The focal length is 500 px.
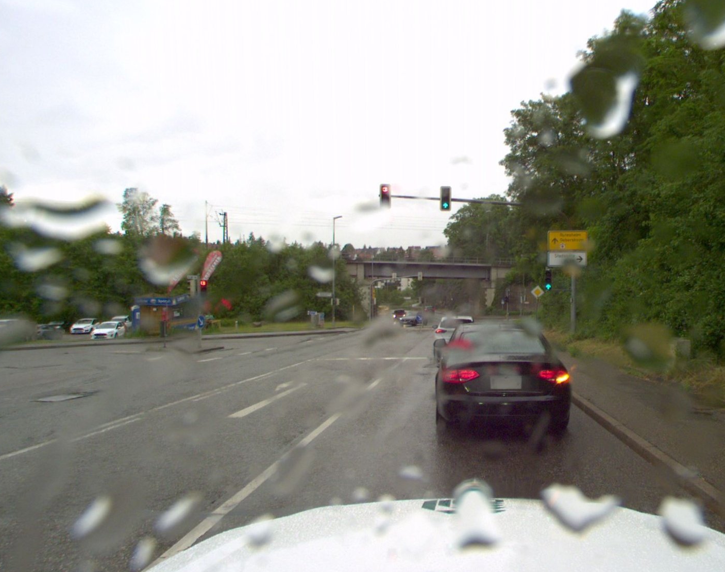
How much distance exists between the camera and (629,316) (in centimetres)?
1507

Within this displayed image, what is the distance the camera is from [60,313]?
5870cm

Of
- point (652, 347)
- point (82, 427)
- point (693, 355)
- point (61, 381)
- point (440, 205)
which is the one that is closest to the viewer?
point (82, 427)

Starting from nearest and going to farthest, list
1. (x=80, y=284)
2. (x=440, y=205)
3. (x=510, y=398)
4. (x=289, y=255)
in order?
(x=510, y=398)
(x=440, y=205)
(x=80, y=284)
(x=289, y=255)

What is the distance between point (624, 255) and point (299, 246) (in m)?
59.2

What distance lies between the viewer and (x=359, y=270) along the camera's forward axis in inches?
3058

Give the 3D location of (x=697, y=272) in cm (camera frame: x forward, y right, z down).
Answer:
(992, 742, -32)

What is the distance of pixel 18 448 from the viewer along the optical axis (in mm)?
6701

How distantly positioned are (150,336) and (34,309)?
29.0 m

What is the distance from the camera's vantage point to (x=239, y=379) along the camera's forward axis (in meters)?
12.7

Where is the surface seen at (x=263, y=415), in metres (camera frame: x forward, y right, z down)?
(7.90, -1.42, 1.95)

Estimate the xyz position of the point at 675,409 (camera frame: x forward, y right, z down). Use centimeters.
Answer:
(656, 460, 179)

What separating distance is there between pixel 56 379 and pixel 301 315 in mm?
48734

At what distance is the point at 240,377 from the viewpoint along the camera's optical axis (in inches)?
518

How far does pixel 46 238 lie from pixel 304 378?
223ft

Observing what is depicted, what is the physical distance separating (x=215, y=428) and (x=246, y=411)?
1.09m

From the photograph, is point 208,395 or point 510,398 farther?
point 208,395

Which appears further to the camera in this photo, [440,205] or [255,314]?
[255,314]

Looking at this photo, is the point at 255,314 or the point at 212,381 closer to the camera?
the point at 212,381

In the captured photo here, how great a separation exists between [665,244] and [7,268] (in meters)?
67.2

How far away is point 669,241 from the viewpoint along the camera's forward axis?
11.5m

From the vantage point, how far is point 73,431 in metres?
7.45

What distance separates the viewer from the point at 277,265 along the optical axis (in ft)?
223
